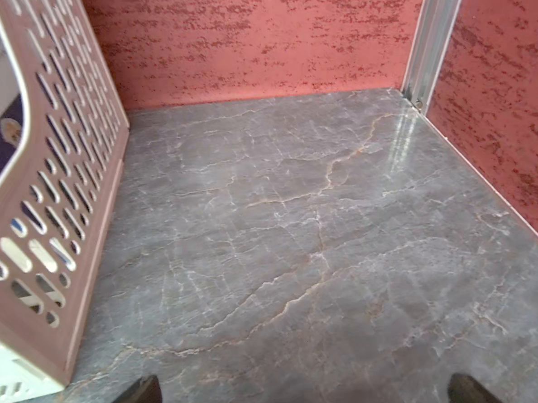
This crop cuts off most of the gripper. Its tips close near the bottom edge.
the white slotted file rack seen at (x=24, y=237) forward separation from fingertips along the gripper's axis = 7 centimeters
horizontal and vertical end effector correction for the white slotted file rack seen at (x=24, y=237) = left: 14 centimeters, then up: 1 centimeter
